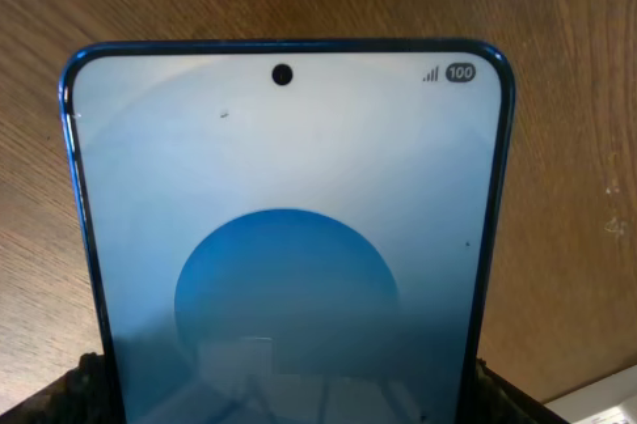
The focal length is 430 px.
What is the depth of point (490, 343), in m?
0.312
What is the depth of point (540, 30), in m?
0.161
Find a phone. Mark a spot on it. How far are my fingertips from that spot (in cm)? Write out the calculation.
Where the fingertips would meet: at (293, 384), depth ≈ 9.5 cm
Phone: at (287, 162), depth ≈ 7.1 cm
Ahead = object depth - fingertip depth = 7.1 - 9.5 = -2.4 cm
Right of the fingertips ≈ -0.1 cm
Down from the fingertips ≈ -4.6 cm
Distance = sqrt(ahead^2 + right^2 + down^2) = sqrt((-2.4)^2 + (-0.1)^2 + (-4.6)^2) = 5.2 cm
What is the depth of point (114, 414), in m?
0.089
